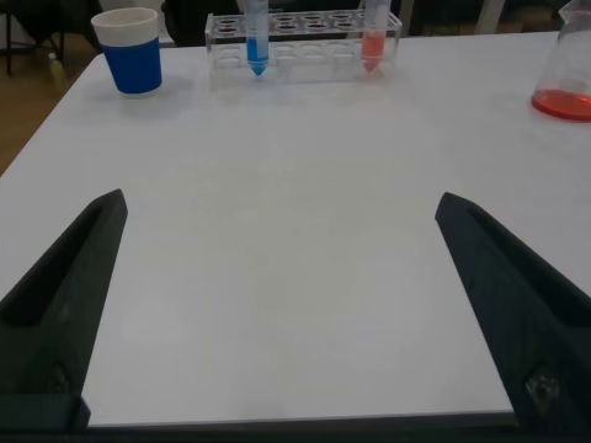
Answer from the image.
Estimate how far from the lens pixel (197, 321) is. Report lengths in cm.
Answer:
Approximately 25.4 cm.
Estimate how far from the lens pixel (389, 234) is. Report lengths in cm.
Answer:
Approximately 32.3 cm.
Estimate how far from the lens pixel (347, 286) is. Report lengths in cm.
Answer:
Approximately 28.2 cm.
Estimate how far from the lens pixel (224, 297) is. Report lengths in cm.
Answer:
Approximately 26.9 cm.
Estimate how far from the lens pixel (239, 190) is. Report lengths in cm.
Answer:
Approximately 35.6 cm.
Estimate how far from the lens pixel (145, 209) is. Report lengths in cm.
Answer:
Approximately 33.2 cm.
